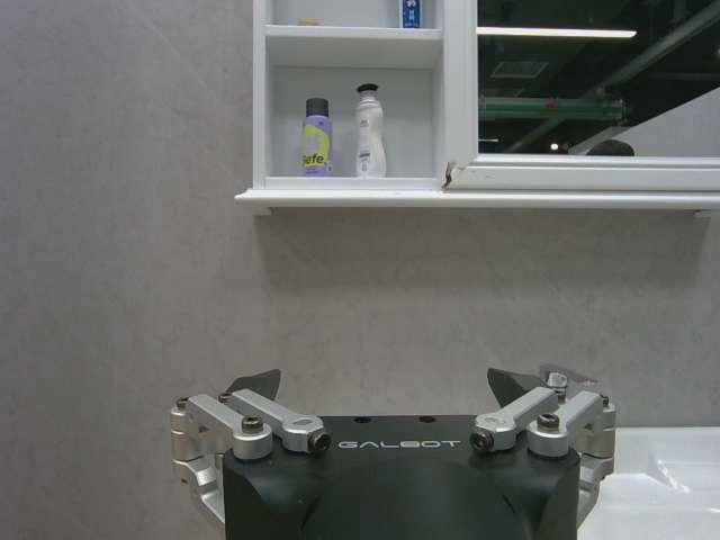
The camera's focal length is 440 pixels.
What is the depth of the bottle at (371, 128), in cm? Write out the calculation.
Real size ≈ 13.9 cm
Edge pixels: (371, 83), (371, 177)
Size in pixels = 177 - 83 = 94 px
Distance from the camera = focal length · real size / size in pixels = 440 · 13.9 / 94 = 65.1 cm
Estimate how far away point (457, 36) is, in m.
0.630
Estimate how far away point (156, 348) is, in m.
0.730
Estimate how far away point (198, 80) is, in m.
0.732
